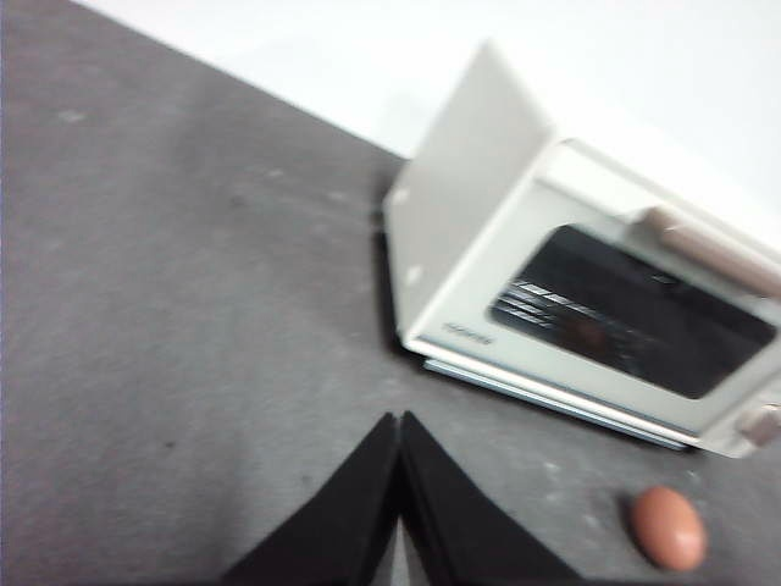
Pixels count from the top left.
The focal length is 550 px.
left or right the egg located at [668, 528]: Right
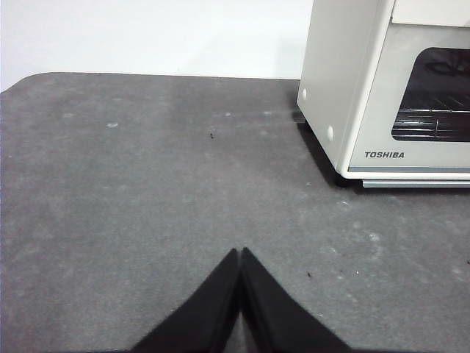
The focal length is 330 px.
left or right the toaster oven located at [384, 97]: Right
